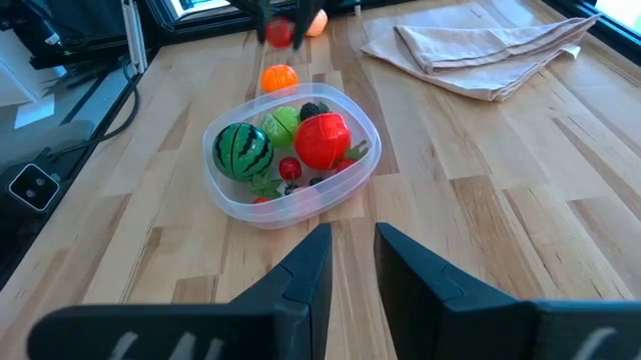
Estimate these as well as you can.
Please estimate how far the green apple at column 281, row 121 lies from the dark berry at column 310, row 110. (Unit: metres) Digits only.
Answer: 0.03
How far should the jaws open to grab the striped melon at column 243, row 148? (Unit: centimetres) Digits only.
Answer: 5
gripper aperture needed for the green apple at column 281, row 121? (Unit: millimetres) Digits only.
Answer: 38
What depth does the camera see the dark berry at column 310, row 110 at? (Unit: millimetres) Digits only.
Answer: 334
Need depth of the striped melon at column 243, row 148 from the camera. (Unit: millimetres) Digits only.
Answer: 303
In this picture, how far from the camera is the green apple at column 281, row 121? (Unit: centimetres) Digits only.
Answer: 33
